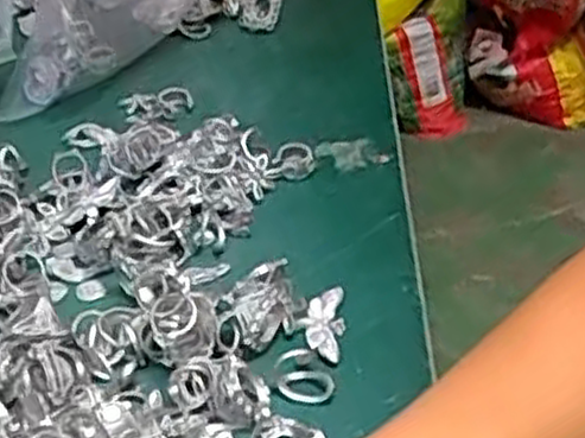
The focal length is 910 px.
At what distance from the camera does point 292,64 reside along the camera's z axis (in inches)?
26.34

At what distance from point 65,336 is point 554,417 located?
0.232m

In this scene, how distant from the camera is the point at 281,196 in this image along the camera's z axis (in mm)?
554

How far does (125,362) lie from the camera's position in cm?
44.5

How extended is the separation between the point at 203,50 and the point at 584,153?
53.62 inches

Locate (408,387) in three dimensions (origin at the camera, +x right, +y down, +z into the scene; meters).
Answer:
(0.054, 0.078, 0.435)

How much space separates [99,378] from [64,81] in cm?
28.4

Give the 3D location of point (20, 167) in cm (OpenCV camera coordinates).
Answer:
(-17.3, -3.2, 57.3)

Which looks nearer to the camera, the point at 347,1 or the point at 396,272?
the point at 396,272

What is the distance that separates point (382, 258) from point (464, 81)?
1535 mm

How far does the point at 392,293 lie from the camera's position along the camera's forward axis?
48.3 cm

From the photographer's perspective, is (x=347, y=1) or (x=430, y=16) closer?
(x=347, y=1)

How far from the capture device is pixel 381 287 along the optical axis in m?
0.486

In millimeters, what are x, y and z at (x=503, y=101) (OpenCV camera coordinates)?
(458, -257, 2008)

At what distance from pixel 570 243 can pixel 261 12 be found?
1.104 meters

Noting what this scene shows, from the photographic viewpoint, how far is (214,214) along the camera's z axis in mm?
523

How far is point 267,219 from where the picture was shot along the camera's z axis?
21.01 inches

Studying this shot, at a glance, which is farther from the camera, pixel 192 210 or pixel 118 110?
pixel 118 110

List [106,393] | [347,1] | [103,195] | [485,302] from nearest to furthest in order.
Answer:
[106,393] < [103,195] < [347,1] < [485,302]

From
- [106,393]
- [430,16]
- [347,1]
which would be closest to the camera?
[106,393]

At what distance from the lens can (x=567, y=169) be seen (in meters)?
1.851

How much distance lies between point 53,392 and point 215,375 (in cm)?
7.4

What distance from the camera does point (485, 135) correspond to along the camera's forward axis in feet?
6.395
